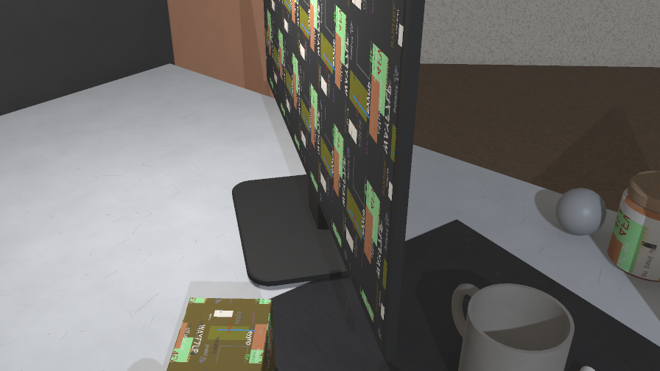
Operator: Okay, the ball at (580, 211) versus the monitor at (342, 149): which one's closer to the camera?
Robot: The monitor
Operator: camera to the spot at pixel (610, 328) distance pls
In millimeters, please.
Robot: ~606mm
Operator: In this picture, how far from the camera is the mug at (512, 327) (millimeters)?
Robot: ~548mm
